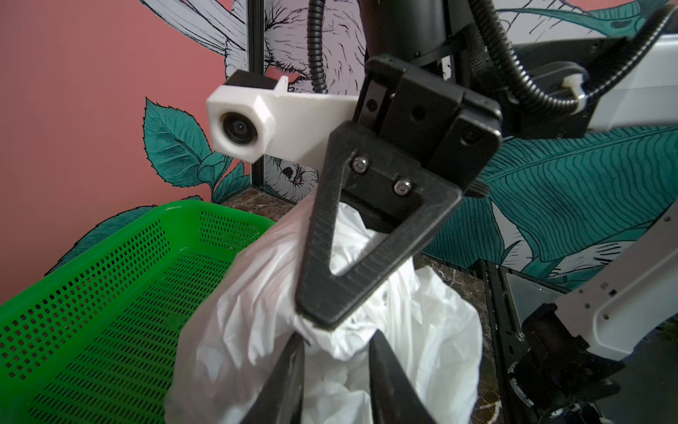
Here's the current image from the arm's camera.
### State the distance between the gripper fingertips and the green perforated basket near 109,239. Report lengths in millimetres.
~449 millimeters

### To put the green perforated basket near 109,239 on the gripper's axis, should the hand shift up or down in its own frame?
down

